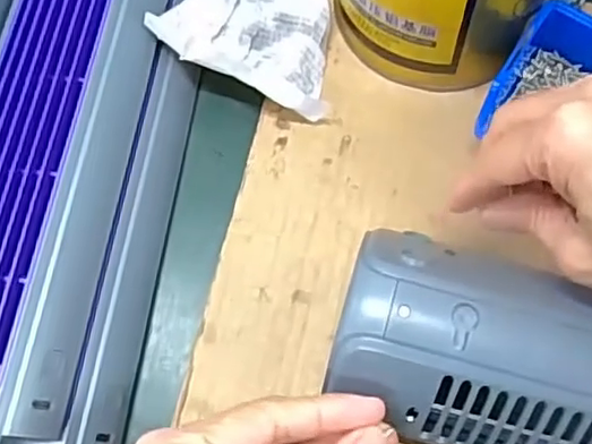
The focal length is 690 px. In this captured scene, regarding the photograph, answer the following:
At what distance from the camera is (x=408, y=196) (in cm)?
36.3

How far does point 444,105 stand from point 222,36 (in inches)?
4.99

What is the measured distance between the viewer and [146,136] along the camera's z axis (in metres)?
0.359

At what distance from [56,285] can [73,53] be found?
0.376 ft

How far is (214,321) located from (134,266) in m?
0.047

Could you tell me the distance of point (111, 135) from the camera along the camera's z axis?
1.123 feet

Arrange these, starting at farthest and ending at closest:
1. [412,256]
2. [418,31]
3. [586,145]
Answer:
[418,31] → [412,256] → [586,145]

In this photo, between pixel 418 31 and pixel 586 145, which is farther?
pixel 418 31

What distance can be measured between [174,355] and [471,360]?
0.502 ft

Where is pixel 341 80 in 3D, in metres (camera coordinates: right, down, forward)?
(0.026, -0.079, 0.384)

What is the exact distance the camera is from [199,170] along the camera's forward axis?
0.380 m

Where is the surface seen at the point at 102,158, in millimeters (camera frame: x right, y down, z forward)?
(-90, -31, 338)

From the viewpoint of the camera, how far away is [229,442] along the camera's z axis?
252 millimetres

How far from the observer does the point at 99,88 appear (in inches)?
13.43

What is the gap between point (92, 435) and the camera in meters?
0.320

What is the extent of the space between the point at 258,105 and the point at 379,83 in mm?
69

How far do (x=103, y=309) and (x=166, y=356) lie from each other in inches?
1.57

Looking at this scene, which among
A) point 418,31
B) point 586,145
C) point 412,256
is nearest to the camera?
point 586,145

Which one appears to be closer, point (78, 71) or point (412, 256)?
point (412, 256)

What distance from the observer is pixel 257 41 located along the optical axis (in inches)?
14.84

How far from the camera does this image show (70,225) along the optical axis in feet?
1.062

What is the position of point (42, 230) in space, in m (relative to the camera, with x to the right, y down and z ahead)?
(-0.110, 0.003, 0.319)
